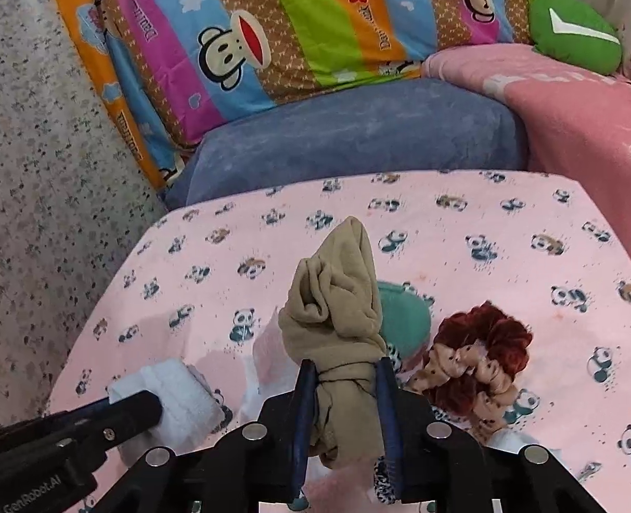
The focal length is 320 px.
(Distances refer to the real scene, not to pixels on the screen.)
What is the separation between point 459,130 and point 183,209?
54.1 cm

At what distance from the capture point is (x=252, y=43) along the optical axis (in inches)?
27.55

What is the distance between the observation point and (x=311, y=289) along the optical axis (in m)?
0.128

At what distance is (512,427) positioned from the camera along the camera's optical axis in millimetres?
154

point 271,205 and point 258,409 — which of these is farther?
point 271,205

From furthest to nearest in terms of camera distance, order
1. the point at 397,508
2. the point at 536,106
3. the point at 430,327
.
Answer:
the point at 536,106, the point at 430,327, the point at 397,508

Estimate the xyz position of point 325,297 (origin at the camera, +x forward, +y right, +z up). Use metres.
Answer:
(0.123, 0.004, -0.016)

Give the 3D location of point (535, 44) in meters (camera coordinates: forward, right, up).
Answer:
(0.758, 0.739, 0.793)

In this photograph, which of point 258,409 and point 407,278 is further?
point 407,278

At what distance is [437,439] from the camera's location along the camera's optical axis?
6.8cm

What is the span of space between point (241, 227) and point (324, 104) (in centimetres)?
53.9

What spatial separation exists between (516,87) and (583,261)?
50.0cm

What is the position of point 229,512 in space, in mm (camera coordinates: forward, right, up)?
(49, -19, -51)

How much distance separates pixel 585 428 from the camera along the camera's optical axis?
0.131 m

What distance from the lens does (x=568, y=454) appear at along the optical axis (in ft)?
0.408

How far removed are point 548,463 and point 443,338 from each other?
14.3 centimetres

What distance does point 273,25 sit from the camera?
0.678 m

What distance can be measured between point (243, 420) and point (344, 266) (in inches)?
5.99

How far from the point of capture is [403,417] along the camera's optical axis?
3.19 inches

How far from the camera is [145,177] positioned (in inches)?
30.63

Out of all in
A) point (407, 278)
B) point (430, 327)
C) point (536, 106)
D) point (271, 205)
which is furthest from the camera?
point (536, 106)

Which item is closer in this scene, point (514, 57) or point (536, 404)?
point (536, 404)

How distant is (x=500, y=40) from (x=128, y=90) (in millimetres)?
1124
